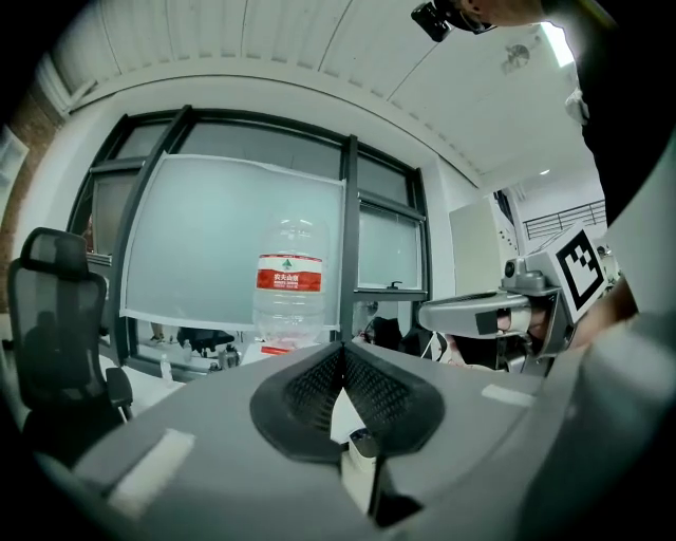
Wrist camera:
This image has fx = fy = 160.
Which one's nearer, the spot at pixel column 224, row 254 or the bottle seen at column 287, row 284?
The bottle seen at column 287, row 284 is closer to the camera.
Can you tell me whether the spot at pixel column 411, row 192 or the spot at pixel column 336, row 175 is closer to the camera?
It's the spot at pixel column 336, row 175.
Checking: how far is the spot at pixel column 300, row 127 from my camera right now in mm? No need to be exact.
1176 mm or so.
